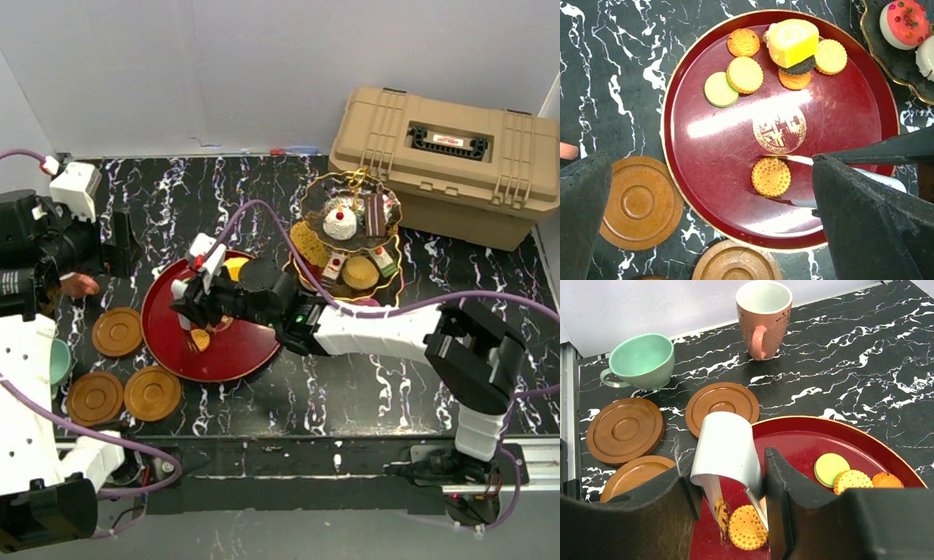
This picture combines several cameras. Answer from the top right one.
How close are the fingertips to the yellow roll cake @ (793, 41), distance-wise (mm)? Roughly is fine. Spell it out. two hundred ninety-six millimetres
